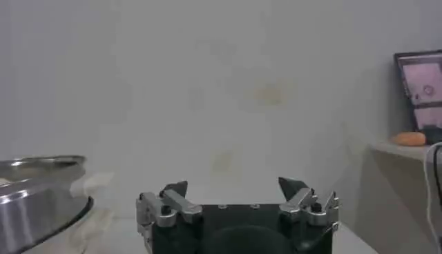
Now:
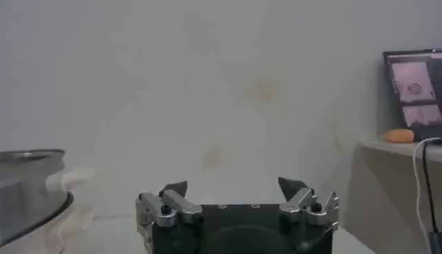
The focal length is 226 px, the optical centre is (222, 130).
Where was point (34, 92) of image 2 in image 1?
[53, 99]
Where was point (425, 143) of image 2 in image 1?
[437, 146]
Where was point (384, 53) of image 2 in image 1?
[395, 55]
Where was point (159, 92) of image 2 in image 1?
[171, 97]
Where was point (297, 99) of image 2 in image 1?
[305, 102]
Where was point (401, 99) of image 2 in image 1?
[413, 101]
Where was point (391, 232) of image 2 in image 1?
[403, 235]
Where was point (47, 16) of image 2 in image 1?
[65, 27]
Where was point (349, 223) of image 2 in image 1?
[358, 225]
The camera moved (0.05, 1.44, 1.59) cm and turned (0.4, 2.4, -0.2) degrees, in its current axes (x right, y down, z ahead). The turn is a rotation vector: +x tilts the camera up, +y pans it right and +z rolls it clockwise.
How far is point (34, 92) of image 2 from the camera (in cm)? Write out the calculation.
In image 1: (53, 99)
Lens distortion: small
Corrected for the turn = (53, 99) rotated by (-0.4, -2.4, 0.2) degrees = (38, 99)
Disparity in y = 99 − 92 = 7 px, too small to triangulate
Depth by eye ≈ 56.7 cm
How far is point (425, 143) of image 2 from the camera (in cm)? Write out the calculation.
In image 1: (437, 146)
Lens distortion: small
Corrected for the turn = (437, 146) rotated by (-0.4, -2.4, 0.2) degrees = (420, 148)
Disparity in x = 420 − 425 = -5 px, too small to triangulate
Depth by eye ≈ 48.9 cm
